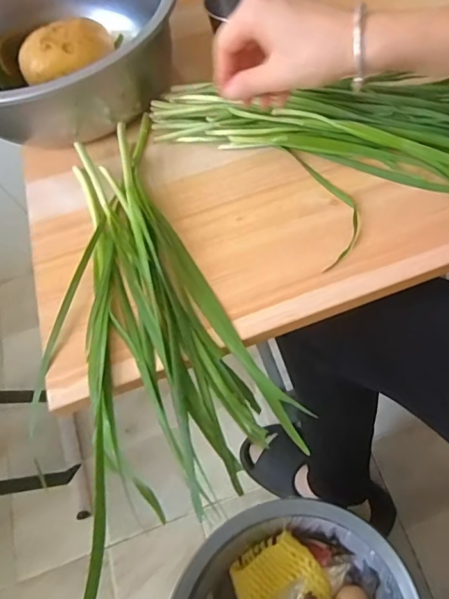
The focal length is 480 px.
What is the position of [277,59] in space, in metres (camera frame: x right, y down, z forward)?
(0.040, -0.160, 0.318)

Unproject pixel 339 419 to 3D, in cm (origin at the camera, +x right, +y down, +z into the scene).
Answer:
(18.6, 18.6, 72.5)

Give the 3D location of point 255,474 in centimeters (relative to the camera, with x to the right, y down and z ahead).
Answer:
(6.5, 29.9, 83.0)

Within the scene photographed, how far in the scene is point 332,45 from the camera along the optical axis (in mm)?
297

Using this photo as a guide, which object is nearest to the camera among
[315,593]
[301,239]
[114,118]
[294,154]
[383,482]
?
[301,239]

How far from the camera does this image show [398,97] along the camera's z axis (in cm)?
41.4

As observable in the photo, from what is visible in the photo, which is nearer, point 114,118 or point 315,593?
point 114,118

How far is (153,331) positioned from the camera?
0.380 m

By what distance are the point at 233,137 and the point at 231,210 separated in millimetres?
72

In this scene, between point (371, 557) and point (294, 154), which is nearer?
point (294, 154)

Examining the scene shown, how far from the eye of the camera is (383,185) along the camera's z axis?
400 millimetres

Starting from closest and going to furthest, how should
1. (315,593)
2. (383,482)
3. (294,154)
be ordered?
(294,154)
(315,593)
(383,482)

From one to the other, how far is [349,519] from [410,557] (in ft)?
1.046

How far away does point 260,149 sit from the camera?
44.4 centimetres

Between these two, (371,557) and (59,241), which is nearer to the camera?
(59,241)

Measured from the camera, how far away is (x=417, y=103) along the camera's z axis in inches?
16.10

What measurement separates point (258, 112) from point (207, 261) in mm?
147

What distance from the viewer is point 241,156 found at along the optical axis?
448 millimetres

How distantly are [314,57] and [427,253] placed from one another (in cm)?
16.5

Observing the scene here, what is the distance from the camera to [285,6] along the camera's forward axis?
12.13 inches

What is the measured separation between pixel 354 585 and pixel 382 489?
0.222m

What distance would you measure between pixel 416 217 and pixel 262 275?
5.41 inches

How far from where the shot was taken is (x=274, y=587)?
0.602 meters
